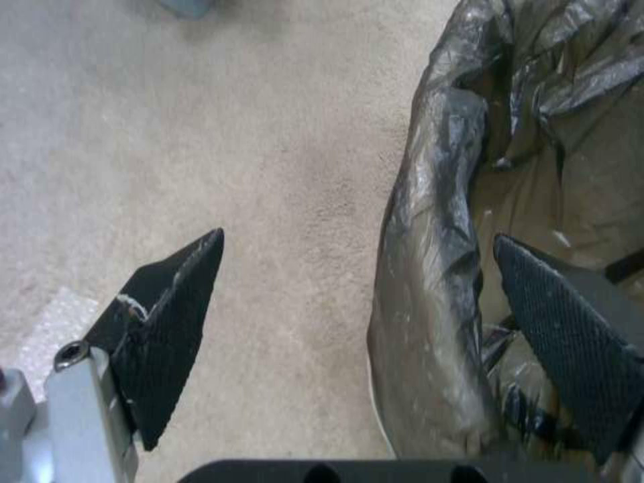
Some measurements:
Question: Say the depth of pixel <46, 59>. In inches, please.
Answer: Roughly 17.4 in.

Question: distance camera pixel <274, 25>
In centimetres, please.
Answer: Roughly 49.2 cm.

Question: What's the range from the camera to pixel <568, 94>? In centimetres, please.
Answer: Roughly 20.8 cm.

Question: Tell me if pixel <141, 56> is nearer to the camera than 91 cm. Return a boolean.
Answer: True

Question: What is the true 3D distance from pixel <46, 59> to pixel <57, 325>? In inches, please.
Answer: Roughly 11.5 in.

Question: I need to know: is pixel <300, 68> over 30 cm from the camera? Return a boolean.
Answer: True

